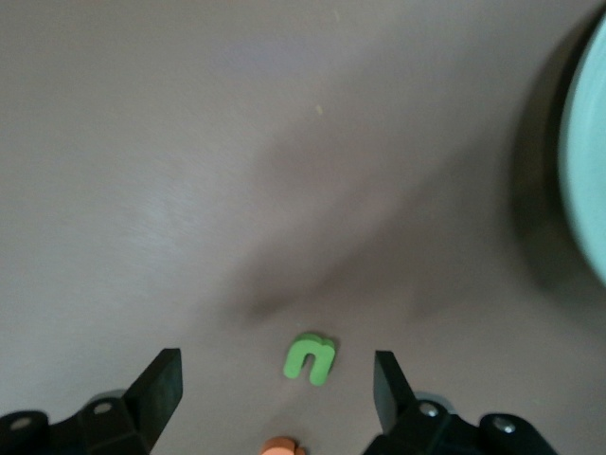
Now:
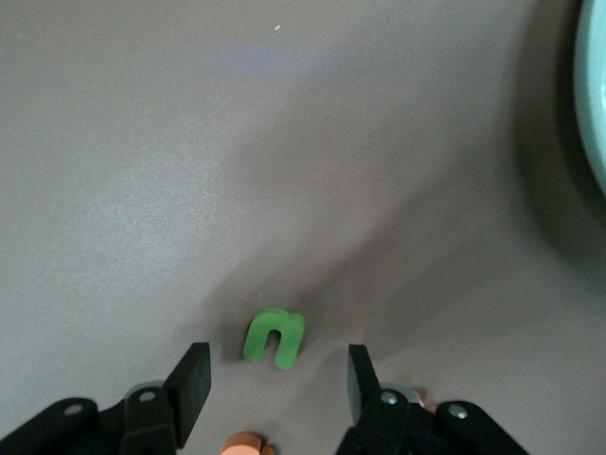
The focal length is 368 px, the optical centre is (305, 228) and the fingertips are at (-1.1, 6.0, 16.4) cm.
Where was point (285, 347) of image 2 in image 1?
[318, 367]
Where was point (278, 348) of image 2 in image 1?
[313, 368]
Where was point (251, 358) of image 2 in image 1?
[290, 376]
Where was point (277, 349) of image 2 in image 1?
[312, 369]
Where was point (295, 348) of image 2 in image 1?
[327, 368]
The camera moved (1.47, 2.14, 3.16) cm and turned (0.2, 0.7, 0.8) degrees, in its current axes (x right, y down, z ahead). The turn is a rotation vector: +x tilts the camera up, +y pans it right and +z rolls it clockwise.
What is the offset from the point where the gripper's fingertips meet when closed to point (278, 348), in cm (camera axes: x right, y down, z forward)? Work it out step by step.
Same point in image 1: (313, 368)
Lens distortion: small
Without the rotation = (313, 368) rotated by (-0.2, -0.7, -0.8) degrees = (310, 369)
Disparity in x = 310 − 278 = 32 px
Pixels from centre = 310 − 305 = 5 px
Depth = (focal length × move right − pixels from centre × move ahead) / disparity = (368 × 1.47 − 5 × 3.16) / 32 = (540.96 − 15.8) / 32 = 525.16 / 32 = 16.4 cm
Right of the camera = (x − centre x) × depth / focal length = (278 − 305) × 16.4 / 368 = -1.2 cm
Down from the camera = (y − centre y) × depth / focal length = (348 − 228) × 16.4 / 368 = 5.3 cm
From the fingertips = (right, down, depth) − fingertips = (-1.2, 5.3, 16.4) − (-1.1, 6.0, 16.4) = (-0.1, -0.7, 0.0) cm
Between the fingers? yes
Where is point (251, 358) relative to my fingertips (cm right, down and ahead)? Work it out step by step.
Same point in image 1: (290, 376)
Lens distortion: small
Without the rotation = (290, 376) rotated by (-0.2, -0.7, -0.8) degrees = (288, 378)
Disparity in x = 288 − 251 = 37 px
Pixels from centre = 288 − 305 = -17 px
Depth = (focal length × move right − pixels from centre × move ahead) / disparity = (368 × 1.47 − (-17) × 3.16) / 37 = (540.96 − (-53.72)) / 37 = 594.68 / 37 = 16.1 cm
Right of the camera = (x − centre x) × depth / focal length = (251 − 305) × 16.1 / 368 = -2.4 cm
Down from the camera = (y − centre y) × depth / focal length = (358 − 228) × 16.1 / 368 = 5.7 cm
From the fingertips = (right, down, depth) − fingertips = (-2.4, 5.7, 16.1) − (-1.1, 6.0, 16.4) = (-1.3, -0.3, -0.3) cm
Between the fingers? yes
